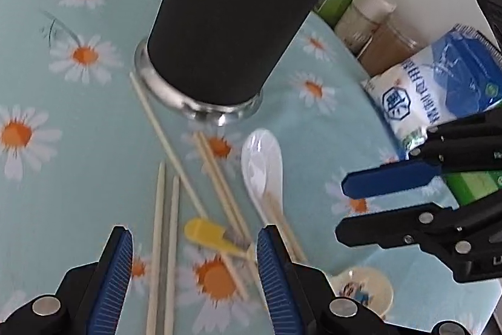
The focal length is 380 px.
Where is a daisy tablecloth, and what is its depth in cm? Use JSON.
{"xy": [26, 29], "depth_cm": 29.1}
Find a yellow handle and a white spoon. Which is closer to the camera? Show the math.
Yellow handle: at (210, 232), depth ≈ 22.8 cm
White spoon: at (262, 162), depth ≈ 26.1 cm
Compare the depths: 22.8 < 26.1
Answer: yellow handle
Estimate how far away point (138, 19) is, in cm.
34.9
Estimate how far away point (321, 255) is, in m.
0.25
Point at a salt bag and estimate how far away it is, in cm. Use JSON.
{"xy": [449, 83], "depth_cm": 35.6}
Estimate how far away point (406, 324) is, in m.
0.24
